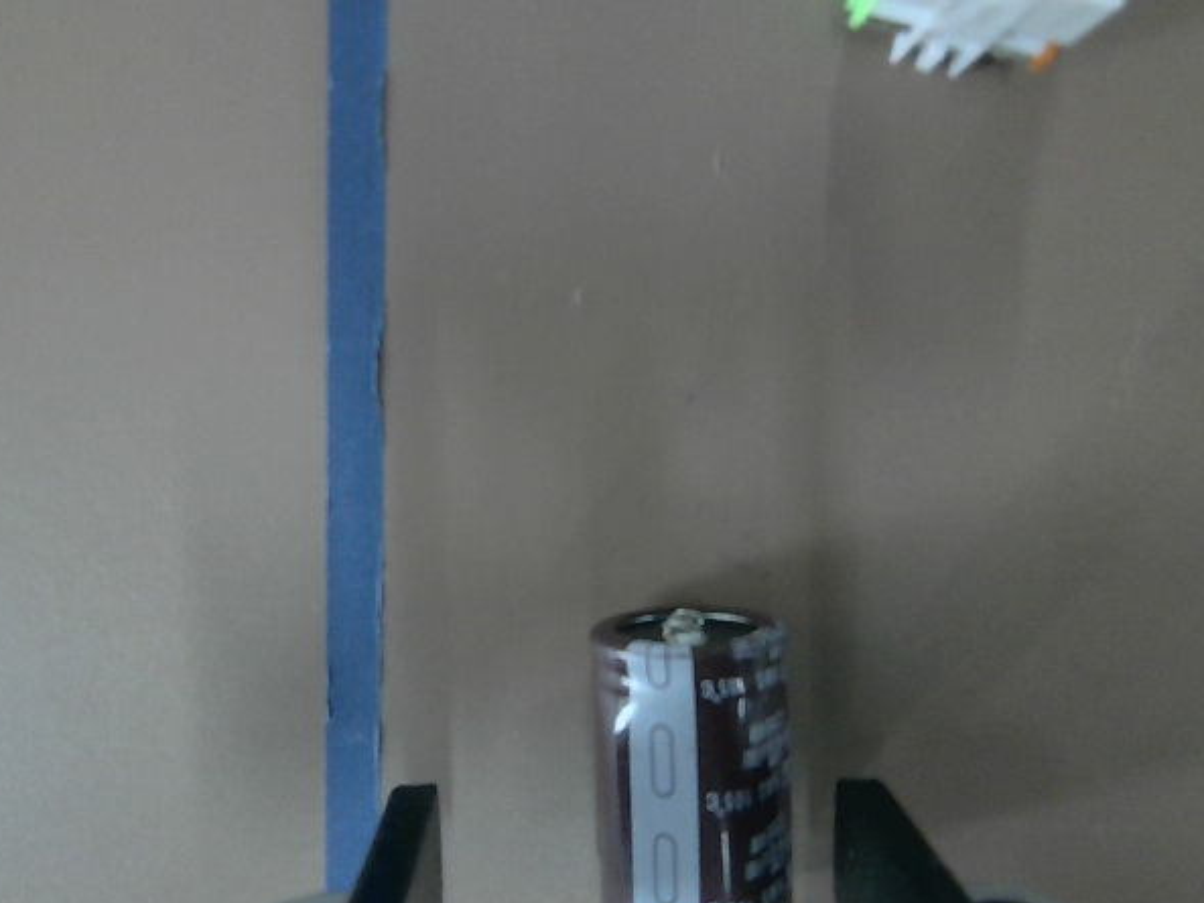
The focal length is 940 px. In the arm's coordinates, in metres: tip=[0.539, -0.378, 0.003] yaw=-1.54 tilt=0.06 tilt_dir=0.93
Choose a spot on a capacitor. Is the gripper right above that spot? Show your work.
Capacitor: at (699, 802)
Where the gripper would land: (632, 827)
Error right in the picture ≈ 0.008 m
Error up in the picture ≈ 0.015 m
Picture right, in the arm's axes = (cos(yaw), sin(yaw)) = (cos(-1.54), sin(-1.54)) = (0.031, -1.000)
Picture up, in the arm's axes = (-sin(yaw), cos(yaw)) = (1.000, 0.031)
Move = error right · picture right + error up · picture up = 0.008 · (0.031, -1.000) + 0.015 · (1.000, 0.031) = (0.015, -0.008) m
Target = tip + move = (0.539, -0.378) + (0.015, -0.008) = (0.554, -0.386) m
Length of the move = √(0.015² + (-0.008)²) = 0.017 m
Lined up (within 0.02 m)? 0.017 < 0.02, so yes
